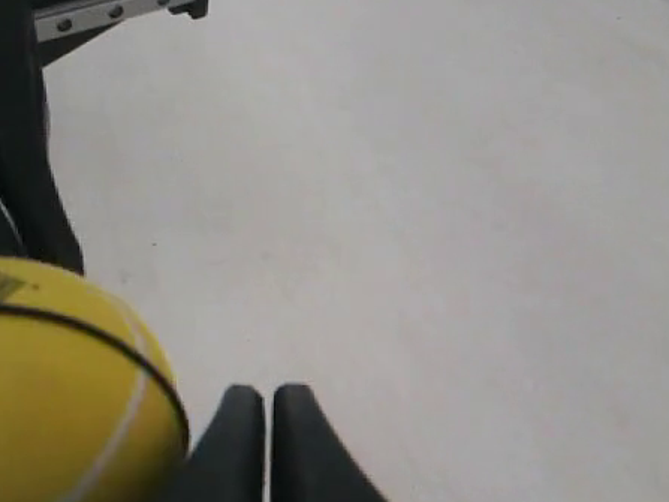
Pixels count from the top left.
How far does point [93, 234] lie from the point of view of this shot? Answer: Roughly 35.0 centimeters from the viewpoint.
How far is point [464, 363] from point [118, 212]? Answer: Around 18.7 centimeters.
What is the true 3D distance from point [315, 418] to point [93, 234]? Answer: About 27.3 centimeters, straight-line.
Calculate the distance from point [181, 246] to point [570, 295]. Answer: My estimate is 17.1 centimeters.
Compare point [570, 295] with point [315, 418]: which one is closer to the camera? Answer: Point [315, 418] is closer.
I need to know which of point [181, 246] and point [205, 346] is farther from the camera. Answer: The more distant is point [181, 246].
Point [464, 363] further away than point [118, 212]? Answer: No.
